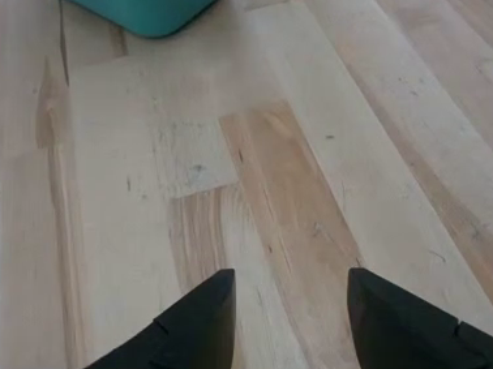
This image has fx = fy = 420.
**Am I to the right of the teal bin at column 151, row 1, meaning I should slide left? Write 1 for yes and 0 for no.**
1

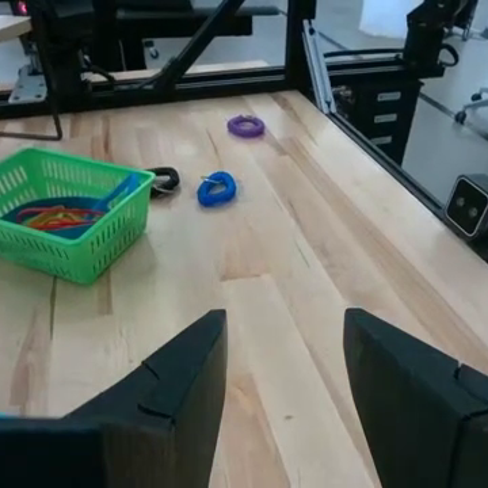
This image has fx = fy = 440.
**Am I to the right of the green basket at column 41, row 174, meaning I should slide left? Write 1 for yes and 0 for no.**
1

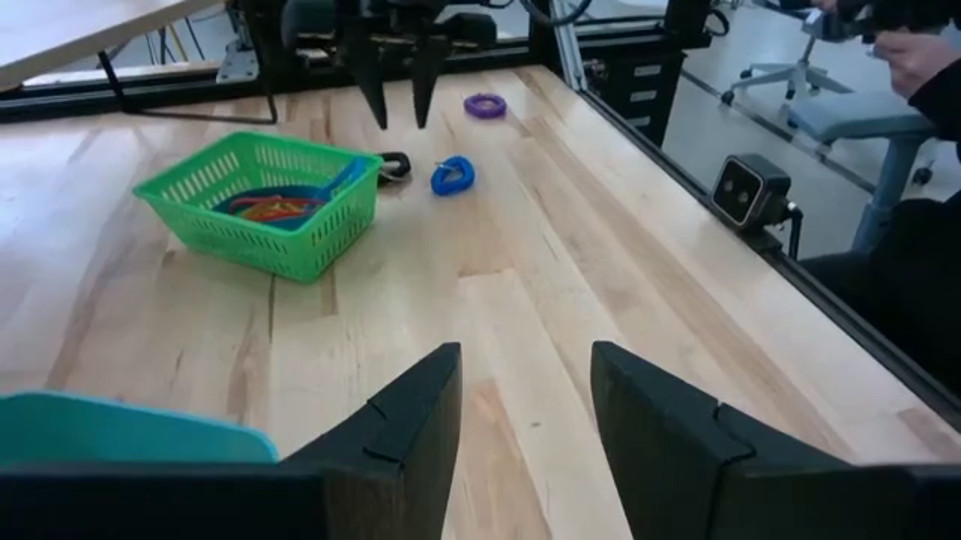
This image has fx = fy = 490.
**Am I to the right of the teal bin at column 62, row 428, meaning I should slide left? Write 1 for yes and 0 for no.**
1

